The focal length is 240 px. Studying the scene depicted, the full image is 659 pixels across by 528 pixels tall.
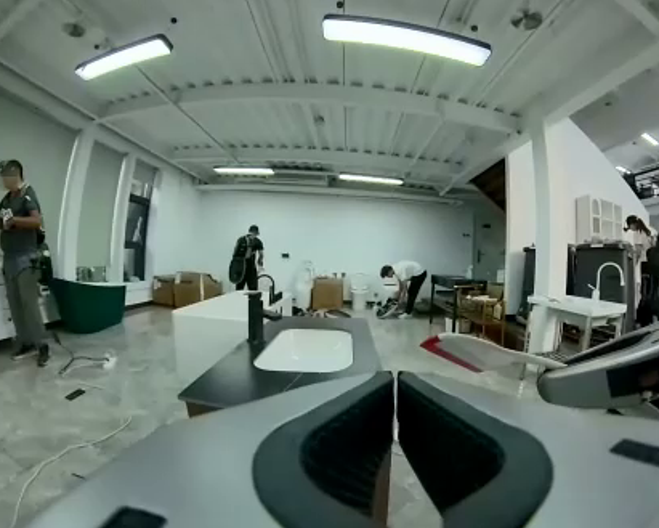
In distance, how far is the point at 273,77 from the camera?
88.96 inches

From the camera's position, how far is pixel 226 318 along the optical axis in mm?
1907

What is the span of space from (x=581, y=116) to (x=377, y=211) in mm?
4502

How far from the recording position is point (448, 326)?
10.688ft

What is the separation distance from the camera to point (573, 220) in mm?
2380

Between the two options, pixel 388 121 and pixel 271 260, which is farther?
pixel 271 260

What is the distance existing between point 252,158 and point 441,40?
12.332 feet

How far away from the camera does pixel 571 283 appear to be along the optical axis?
5.522ft

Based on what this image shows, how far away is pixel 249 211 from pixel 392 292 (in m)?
3.55

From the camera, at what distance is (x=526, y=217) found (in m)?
2.50

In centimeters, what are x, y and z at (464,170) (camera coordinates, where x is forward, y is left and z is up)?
(336.6, -214.9, 154.5)

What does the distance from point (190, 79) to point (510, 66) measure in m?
3.39

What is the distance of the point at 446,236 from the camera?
15.518ft

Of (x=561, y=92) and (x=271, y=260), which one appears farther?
(x=271, y=260)

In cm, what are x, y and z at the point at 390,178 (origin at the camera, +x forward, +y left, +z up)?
(416.1, -107.2, 156.6)

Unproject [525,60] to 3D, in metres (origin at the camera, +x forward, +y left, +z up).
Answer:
(1.239, -1.584, 1.809)

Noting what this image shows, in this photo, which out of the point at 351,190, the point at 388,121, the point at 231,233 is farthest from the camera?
the point at 231,233

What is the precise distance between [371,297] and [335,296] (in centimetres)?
74.7

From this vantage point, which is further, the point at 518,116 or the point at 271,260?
the point at 271,260

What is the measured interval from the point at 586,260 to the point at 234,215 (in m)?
6.09

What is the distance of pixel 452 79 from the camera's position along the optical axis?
5.926 feet

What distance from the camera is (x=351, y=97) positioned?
225.0 cm

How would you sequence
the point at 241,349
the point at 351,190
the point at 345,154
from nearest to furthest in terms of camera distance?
the point at 241,349
the point at 345,154
the point at 351,190
